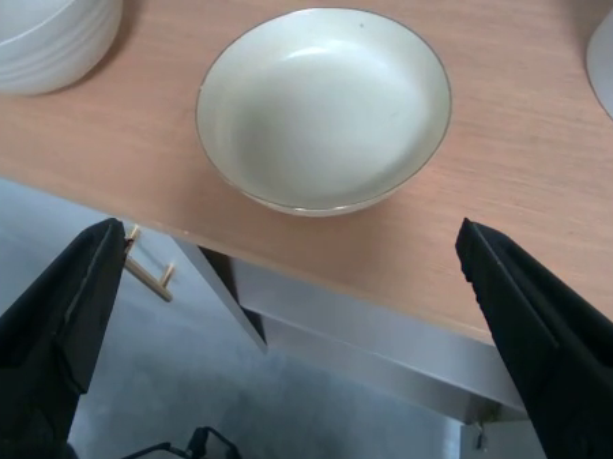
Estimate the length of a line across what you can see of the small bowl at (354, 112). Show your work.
Real size: about 15.0 cm
Edge pixels: (196, 112), (450, 112)
Apparent size = 450 - 196 = 254 px
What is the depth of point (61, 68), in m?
0.29
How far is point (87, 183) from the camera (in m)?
0.31
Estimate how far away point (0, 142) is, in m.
0.34
